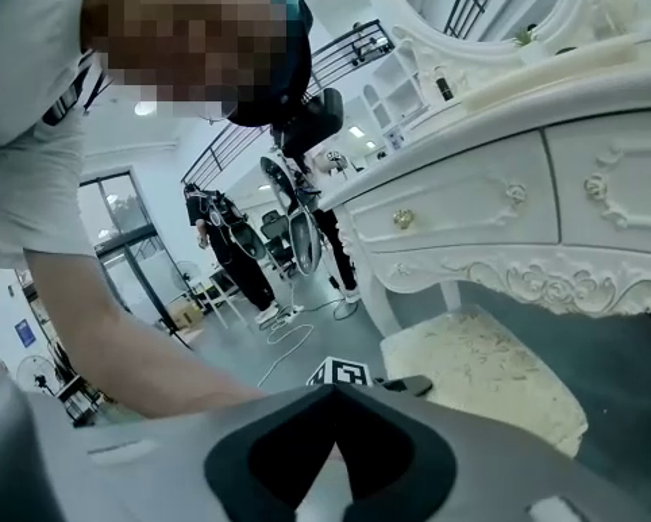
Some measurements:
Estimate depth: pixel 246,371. 139.1 centimeters
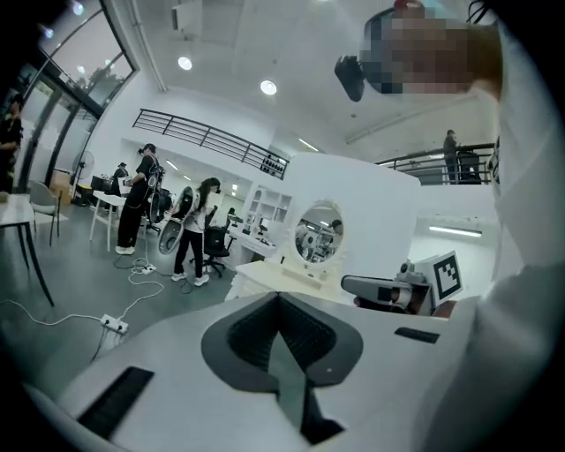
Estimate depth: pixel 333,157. 229.3 centimeters
